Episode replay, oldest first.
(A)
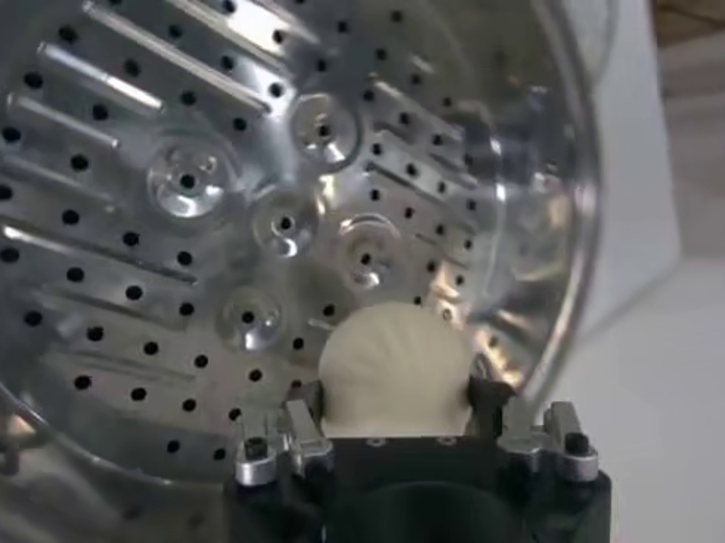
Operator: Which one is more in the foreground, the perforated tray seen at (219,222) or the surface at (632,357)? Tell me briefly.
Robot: The perforated tray seen at (219,222) is closer.
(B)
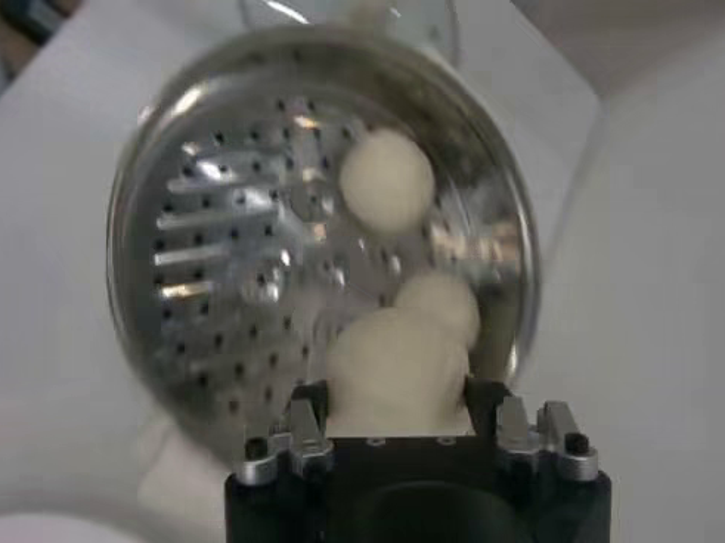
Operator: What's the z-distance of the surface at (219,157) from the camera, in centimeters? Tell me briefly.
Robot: I'd estimate 34.8 cm.
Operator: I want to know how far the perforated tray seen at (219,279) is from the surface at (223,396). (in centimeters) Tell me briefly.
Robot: 8.0 cm
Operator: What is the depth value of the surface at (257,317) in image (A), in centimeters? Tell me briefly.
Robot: It's 25.7 cm away.
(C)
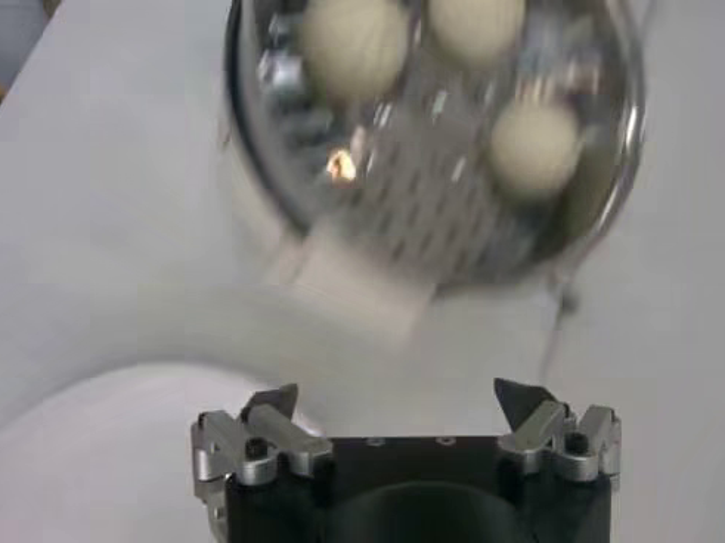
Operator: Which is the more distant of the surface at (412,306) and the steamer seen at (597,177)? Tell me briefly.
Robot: The steamer seen at (597,177) is deeper.
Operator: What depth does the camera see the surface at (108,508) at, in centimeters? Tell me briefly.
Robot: Around 39.6 cm.
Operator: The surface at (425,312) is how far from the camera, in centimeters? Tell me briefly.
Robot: Somewhere near 52.0 cm.
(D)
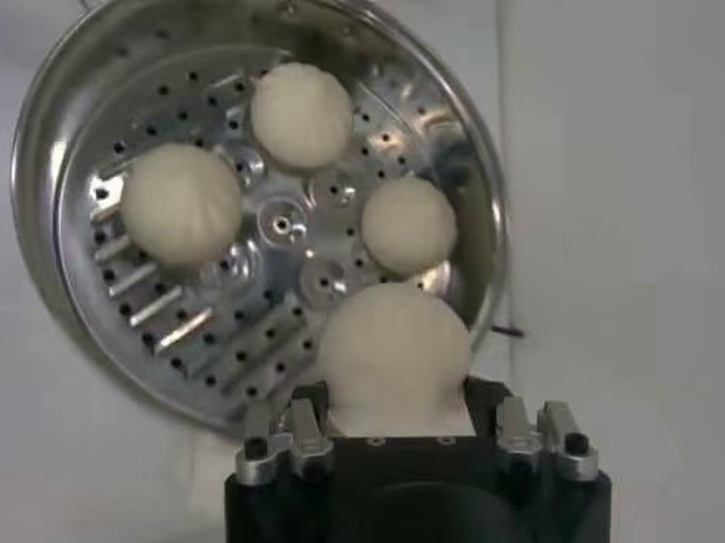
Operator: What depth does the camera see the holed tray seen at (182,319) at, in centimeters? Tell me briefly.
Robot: The holed tray seen at (182,319) sits about 32.4 cm away.
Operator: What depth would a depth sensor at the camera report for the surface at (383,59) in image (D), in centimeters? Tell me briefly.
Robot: It's about 37.0 cm away.
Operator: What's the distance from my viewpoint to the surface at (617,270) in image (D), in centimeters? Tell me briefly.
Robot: I'd say 46.7 cm.
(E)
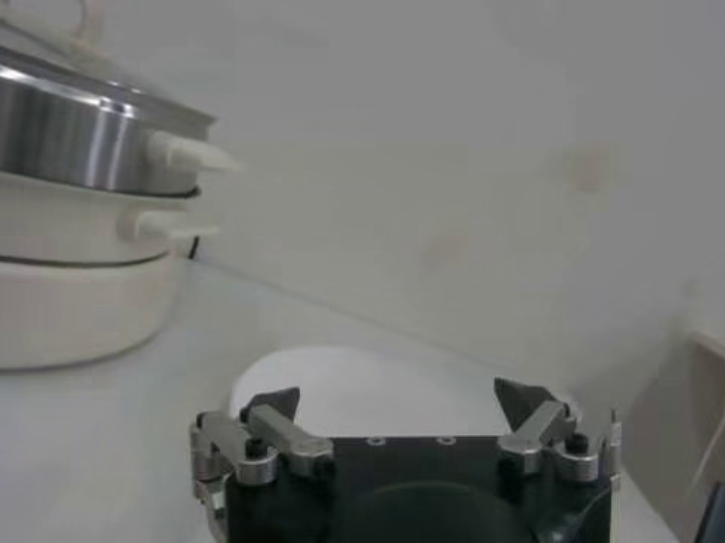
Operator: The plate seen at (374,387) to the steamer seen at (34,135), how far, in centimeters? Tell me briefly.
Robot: Around 36.2 cm, point to point.
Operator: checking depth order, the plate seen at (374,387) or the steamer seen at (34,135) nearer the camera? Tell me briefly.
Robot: It looks like the steamer is nearer.
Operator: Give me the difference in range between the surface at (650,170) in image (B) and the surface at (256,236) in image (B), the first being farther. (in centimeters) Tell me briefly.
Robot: 25.8 cm behind.
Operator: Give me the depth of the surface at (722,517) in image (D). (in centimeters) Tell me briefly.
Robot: Approximately 35.1 cm.
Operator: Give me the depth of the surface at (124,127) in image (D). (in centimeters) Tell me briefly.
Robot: I'd say 33.6 cm.
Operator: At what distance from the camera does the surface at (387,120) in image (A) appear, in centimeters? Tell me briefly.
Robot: It's about 27.1 cm away.
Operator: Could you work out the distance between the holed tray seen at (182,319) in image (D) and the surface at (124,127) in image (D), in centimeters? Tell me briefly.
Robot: Just about 13.7 cm.
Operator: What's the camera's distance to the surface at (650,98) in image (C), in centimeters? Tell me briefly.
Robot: Looks like 62.3 cm.
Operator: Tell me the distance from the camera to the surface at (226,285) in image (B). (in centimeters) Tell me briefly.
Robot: Approximately 34.2 cm.
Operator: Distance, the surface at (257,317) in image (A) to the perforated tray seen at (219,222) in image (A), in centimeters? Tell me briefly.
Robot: Close to 5.4 cm.
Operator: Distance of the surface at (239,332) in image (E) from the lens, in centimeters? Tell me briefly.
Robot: 56.1 cm, roughly.
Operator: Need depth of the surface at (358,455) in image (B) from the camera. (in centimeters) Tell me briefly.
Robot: 15.5 cm, roughly.
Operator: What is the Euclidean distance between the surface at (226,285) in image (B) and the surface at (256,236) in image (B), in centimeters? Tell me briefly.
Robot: It comes to 4.1 cm.
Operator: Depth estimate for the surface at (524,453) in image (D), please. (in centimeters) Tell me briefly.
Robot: Roughly 14.7 cm from the viewpoint.
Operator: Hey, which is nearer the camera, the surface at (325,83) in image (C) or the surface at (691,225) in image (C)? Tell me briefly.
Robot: That's the surface at (325,83) in image (C).
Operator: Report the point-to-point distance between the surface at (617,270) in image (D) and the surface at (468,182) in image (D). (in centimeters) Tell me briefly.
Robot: approx 20.6 cm
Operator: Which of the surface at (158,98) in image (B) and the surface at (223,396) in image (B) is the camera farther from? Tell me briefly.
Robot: It would be the surface at (223,396) in image (B).
